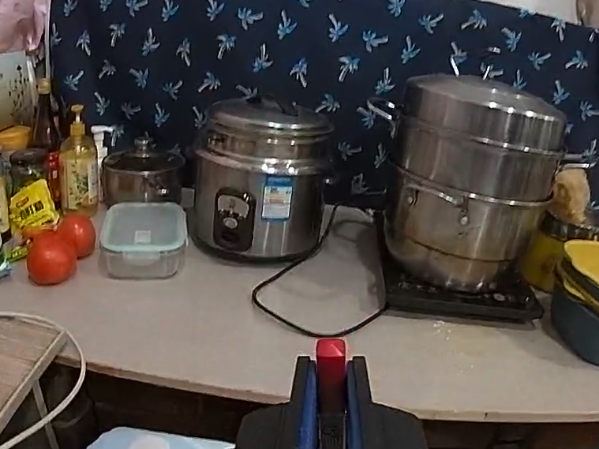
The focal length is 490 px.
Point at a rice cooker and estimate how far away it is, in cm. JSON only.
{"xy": [261, 189], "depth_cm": 78.6}
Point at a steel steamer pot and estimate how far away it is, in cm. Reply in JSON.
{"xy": [477, 181], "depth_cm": 69.4}
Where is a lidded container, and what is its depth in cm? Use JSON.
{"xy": [143, 241], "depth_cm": 74.1}
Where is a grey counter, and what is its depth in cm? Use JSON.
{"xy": [204, 316], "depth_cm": 69.8}
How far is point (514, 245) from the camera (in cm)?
74.7
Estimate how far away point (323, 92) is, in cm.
100.7
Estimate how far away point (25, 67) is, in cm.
92.2
